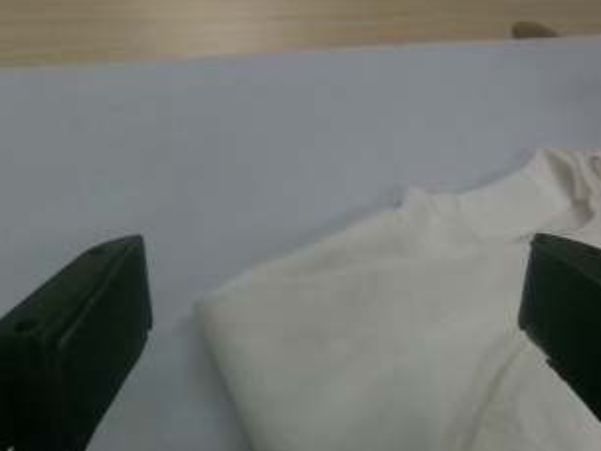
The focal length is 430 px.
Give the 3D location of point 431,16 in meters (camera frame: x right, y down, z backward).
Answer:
(0.092, -0.146, -0.302)

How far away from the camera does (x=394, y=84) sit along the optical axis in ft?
0.704

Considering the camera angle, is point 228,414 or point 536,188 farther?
point 536,188

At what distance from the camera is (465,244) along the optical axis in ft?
0.507

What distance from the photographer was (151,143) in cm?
16.1

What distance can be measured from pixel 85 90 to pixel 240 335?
0.118 metres

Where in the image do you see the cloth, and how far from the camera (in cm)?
[386, 337], 12.9 cm

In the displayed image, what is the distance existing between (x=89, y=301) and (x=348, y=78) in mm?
173

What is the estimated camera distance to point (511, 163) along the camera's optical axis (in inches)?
8.05

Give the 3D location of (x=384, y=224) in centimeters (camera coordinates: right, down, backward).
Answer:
(2.9, 0.0, -15.1)

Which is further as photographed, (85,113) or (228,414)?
(85,113)

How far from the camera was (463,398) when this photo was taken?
0.128m

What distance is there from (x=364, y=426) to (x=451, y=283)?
5.7 centimetres

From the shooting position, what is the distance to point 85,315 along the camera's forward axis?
6.7 centimetres

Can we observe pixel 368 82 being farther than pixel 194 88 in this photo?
Yes

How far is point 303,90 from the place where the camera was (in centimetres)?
19.6

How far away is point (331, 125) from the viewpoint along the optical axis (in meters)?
0.189

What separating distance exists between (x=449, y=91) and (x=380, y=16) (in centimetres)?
9.7
